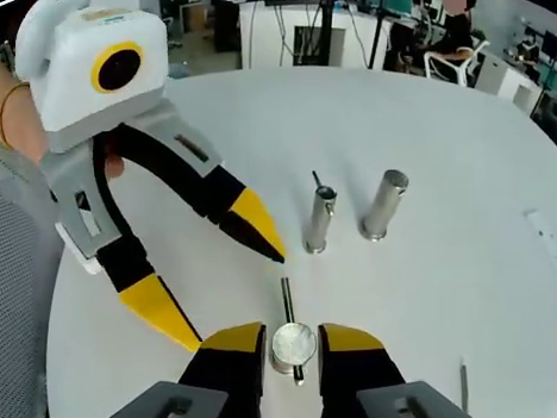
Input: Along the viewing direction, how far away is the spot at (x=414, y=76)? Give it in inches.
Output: The spot at (x=414, y=76) sits about 20.0 in away.
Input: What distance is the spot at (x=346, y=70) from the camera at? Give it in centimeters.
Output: Looks like 47.7 cm.
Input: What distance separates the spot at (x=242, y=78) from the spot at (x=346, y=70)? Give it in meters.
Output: About 0.228 m apart.
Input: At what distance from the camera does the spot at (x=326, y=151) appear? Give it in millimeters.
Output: 285 mm.
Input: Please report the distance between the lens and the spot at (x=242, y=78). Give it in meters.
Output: Roughly 0.433 m from the viewpoint.
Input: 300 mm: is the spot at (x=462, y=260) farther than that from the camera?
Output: No.
